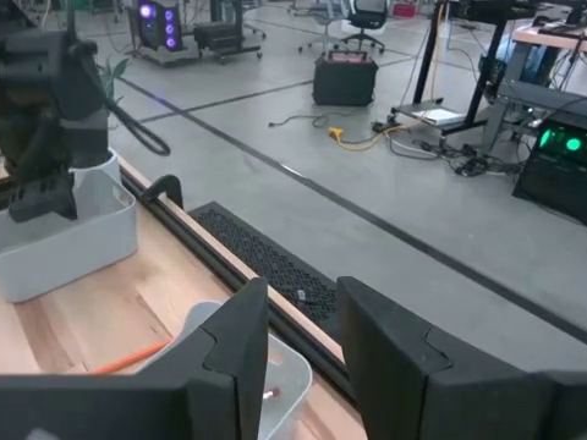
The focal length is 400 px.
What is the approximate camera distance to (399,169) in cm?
272.7

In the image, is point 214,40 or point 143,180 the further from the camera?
point 214,40

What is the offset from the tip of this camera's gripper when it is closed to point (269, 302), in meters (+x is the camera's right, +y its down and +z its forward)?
(-0.032, 0.081, 0.370)

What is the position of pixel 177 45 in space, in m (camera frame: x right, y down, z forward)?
(-1.338, -2.013, 4.499)

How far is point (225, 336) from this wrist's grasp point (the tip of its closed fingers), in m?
0.04

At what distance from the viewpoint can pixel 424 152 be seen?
297.2 centimetres

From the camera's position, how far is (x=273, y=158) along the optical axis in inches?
108.71

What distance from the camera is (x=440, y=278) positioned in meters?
1.84

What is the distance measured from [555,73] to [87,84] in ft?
11.09

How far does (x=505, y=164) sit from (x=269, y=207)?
5.446 ft

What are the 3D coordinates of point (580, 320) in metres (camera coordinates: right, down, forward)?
(1.159, 0.410, 1.688)

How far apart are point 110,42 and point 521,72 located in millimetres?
4585

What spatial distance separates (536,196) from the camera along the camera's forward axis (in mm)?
2455

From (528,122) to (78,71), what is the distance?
2.97 m

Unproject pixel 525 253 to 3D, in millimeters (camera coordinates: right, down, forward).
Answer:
(1139, 166, 2040)

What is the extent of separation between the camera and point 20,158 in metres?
0.38

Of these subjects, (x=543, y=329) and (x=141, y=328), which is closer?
(x=141, y=328)

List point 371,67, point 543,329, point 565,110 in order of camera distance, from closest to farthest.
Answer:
point 543,329 → point 565,110 → point 371,67

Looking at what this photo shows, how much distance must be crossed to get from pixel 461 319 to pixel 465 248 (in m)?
0.51

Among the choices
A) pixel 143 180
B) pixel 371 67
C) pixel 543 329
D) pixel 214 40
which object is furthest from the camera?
pixel 214 40

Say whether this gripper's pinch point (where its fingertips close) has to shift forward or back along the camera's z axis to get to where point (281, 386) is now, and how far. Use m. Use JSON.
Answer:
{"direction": "forward", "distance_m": 0.268}

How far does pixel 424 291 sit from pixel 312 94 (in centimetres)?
242.5

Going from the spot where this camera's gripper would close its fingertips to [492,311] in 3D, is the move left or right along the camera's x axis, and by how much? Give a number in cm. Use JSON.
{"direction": "right", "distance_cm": 81.3}

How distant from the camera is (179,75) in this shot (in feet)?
14.13

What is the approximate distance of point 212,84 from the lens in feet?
13.32

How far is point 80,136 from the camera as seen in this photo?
37.3 centimetres

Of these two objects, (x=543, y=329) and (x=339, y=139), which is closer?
(x=543, y=329)
